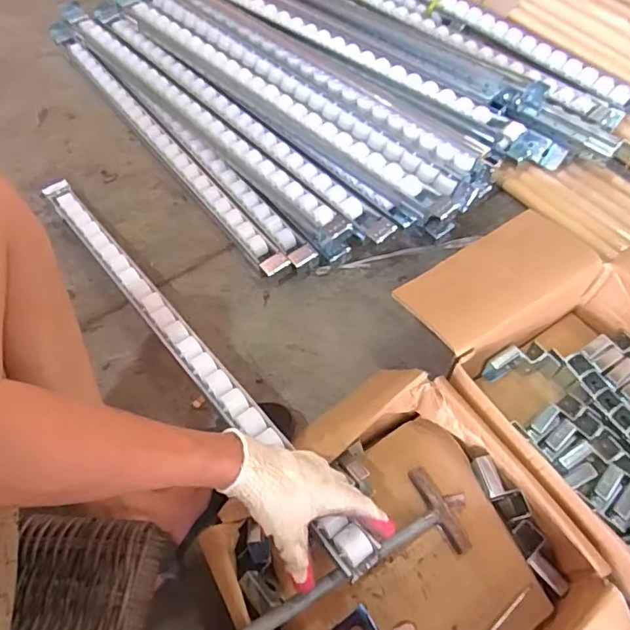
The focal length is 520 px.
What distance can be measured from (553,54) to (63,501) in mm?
1194

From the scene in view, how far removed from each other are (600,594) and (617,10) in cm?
127.0

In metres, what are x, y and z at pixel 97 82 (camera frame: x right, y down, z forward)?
(-0.478, -0.513, 1.152)

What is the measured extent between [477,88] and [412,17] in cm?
28.7

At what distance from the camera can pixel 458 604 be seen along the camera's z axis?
577 mm

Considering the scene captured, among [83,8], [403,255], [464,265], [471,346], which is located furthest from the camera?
[83,8]

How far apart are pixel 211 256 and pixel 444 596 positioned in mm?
621

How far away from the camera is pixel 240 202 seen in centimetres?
92.7

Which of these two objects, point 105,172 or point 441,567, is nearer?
point 441,567

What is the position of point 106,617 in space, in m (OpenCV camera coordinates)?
(-0.177, 0.258, 0.444)

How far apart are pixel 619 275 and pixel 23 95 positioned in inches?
49.74

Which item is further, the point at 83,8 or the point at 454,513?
the point at 83,8

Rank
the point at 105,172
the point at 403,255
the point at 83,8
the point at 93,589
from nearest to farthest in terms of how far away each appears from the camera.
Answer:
the point at 93,589 < the point at 403,255 < the point at 105,172 < the point at 83,8

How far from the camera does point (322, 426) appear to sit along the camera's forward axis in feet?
2.229

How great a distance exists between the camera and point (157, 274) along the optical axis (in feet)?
2.901

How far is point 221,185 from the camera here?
3.109 feet

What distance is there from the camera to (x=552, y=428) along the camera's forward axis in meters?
0.693

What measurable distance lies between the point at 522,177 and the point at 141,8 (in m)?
0.868

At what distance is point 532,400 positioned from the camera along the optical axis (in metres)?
0.771

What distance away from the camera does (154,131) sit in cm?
102.8

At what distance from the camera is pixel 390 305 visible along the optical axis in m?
0.851

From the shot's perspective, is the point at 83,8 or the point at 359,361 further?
the point at 83,8

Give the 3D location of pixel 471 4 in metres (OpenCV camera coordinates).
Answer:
(0.352, -0.701, 1.178)
